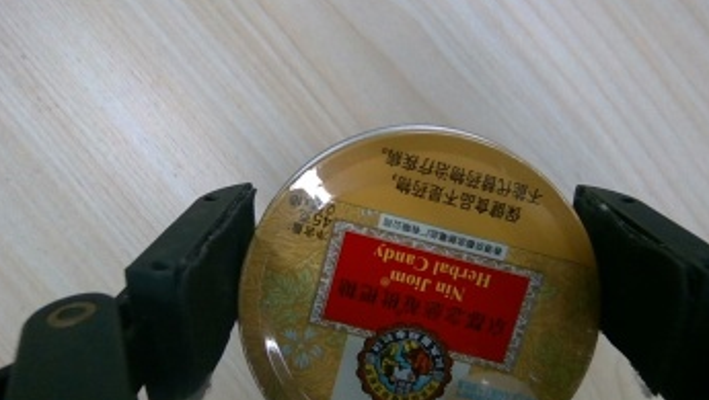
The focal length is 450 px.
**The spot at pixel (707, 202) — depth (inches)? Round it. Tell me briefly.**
Its depth is about 7 inches.

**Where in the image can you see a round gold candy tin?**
(416, 294)

